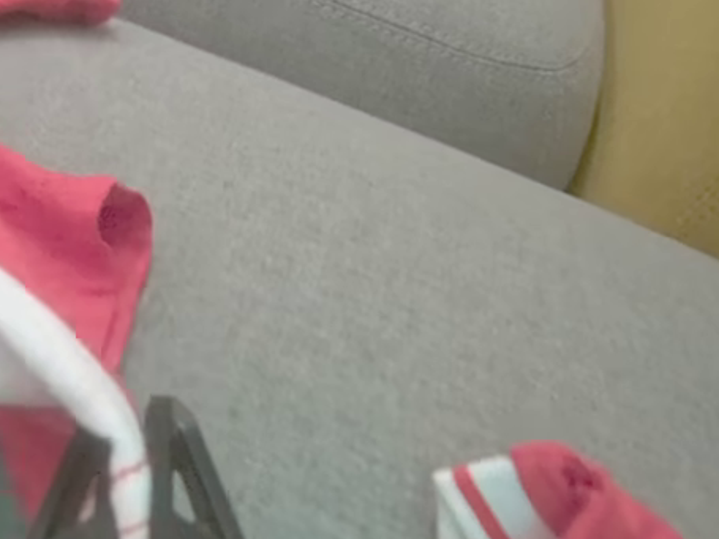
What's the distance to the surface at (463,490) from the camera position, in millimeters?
Approximately 170 millimeters.
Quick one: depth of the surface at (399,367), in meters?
Approximately 0.210 meters.
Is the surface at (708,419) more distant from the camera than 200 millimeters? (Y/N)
Y.
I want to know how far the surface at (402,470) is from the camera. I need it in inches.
Approximately 7.4 inches.
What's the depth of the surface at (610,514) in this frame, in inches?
Approximately 6.0 inches.
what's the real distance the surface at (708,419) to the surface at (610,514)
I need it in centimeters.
Approximately 11.3 centimeters.
